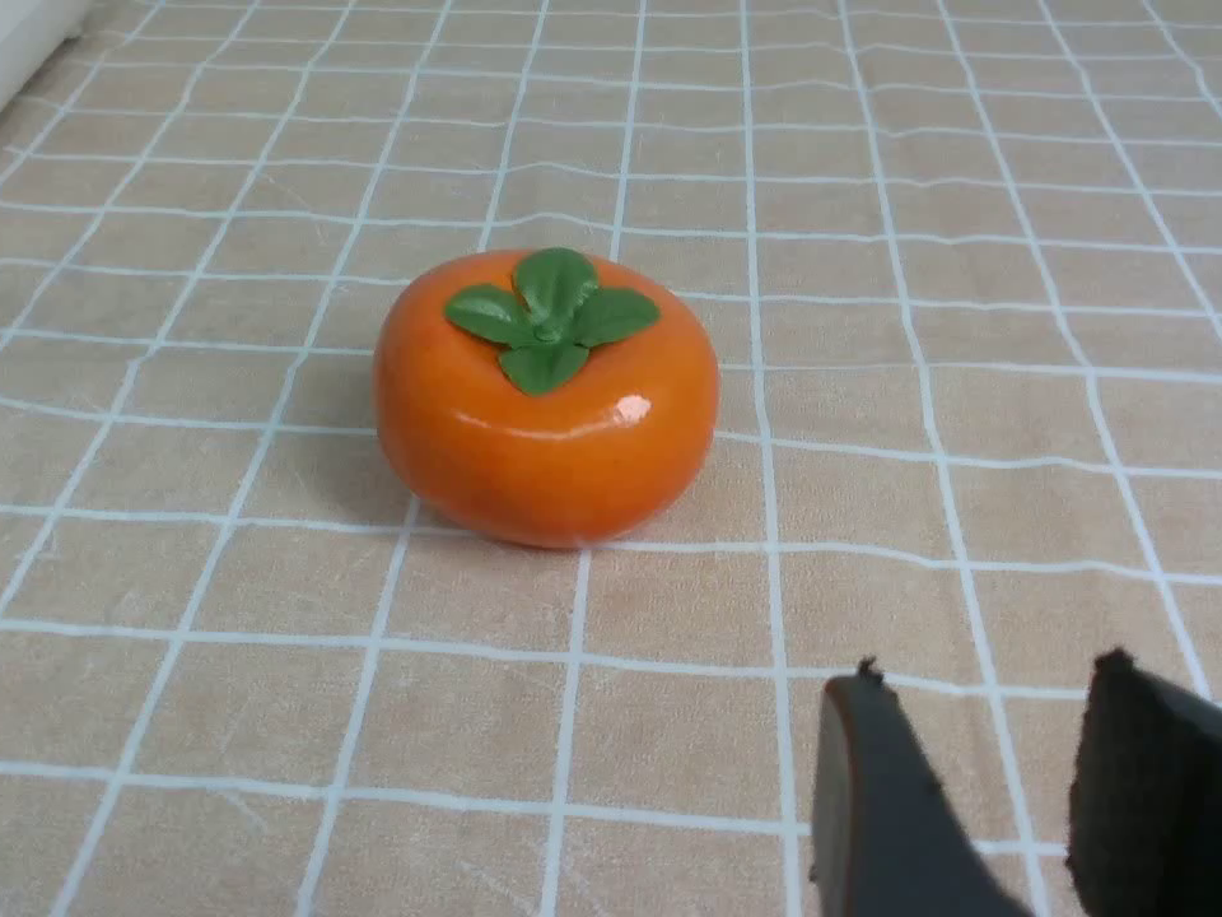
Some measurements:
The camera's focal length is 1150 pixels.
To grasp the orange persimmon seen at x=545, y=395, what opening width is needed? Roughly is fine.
roughly 8 cm

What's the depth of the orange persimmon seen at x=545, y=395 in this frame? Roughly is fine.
roughly 27 cm

